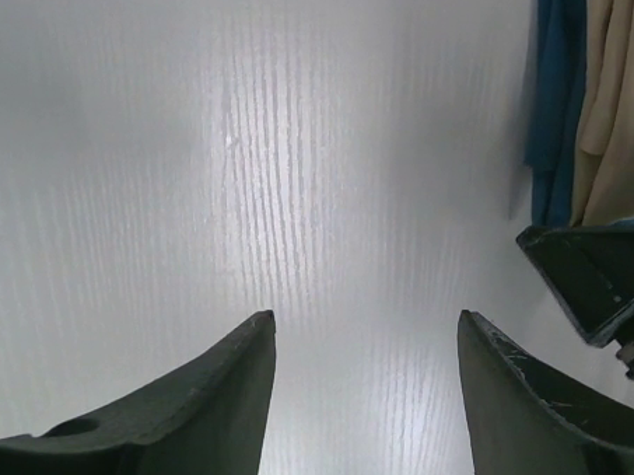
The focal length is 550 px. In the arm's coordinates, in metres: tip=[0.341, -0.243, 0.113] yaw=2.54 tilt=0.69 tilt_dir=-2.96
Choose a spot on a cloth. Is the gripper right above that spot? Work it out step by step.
Cloth: at (559, 2)
Going straight down, the gripper lands at: (252, 216)
Offset right in the image ≈ 0.158 m
Offset up in the image ≈ 0.081 m
Image right, in the arm's axes = (cos(yaw), sin(yaw)) = (cos(2.54), sin(2.54)) = (-0.824, 0.566)
Image up, in the arm's axes = (-sin(yaw), cos(yaw)) = (-0.566, -0.824)
Move = offset right · image right + offset up · image up = 0.158 · (-0.824, 0.566) + 0.081 · (-0.566, -0.824) = (-0.176, 0.023) m
New position = tip + move = (0.341, -0.243) + (-0.176, 0.023) = (0.165, -0.220) m
Length of the move = √((-0.176)² + 0.023²) = 0.177 m
Lined up (within 0.02 m)? 0.177 ≥ 0.02, so no
